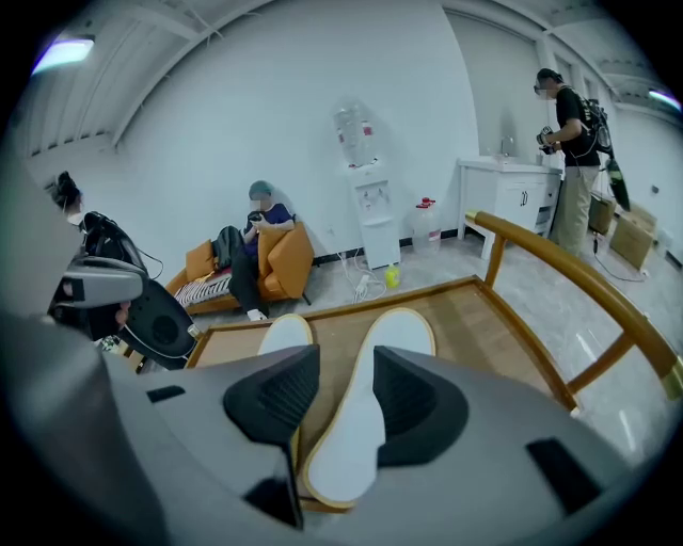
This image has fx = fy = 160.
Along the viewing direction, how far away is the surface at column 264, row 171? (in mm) Approx. 1187 millimeters
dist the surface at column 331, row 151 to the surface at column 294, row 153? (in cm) Approx. 31.2 centimeters
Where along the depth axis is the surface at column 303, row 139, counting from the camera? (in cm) Approx. 105.9 centimeters
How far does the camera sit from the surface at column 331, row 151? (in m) Approx. 1.126 meters
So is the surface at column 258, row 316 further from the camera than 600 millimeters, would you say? Yep
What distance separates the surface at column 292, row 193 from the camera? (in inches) Approx. 51.8 inches
